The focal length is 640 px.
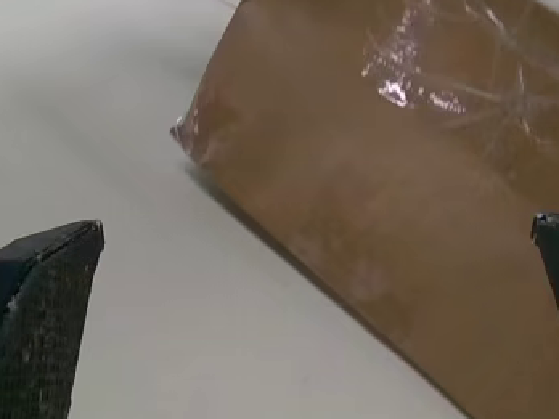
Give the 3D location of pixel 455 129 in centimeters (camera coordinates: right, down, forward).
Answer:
(6.3, -2.9, 22.8)

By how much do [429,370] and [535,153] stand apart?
85 millimetres

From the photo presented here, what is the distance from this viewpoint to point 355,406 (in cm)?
22.6

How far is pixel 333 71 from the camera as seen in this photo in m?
0.253

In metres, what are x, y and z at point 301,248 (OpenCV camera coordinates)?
(0.009, 0.016, 0.262)

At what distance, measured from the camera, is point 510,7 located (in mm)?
220

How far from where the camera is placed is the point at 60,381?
8.2cm

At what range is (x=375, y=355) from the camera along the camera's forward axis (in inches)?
9.54

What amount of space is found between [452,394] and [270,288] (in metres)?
0.080

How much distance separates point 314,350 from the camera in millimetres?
242

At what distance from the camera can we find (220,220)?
28.7 centimetres

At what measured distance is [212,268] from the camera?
0.876 feet

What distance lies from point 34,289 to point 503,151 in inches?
7.13

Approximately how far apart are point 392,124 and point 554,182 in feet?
0.200

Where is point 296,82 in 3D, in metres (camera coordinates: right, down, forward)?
(0.007, -0.053, 0.262)

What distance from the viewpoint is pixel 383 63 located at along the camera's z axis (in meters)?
0.243

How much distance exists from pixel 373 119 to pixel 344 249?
2.04 inches
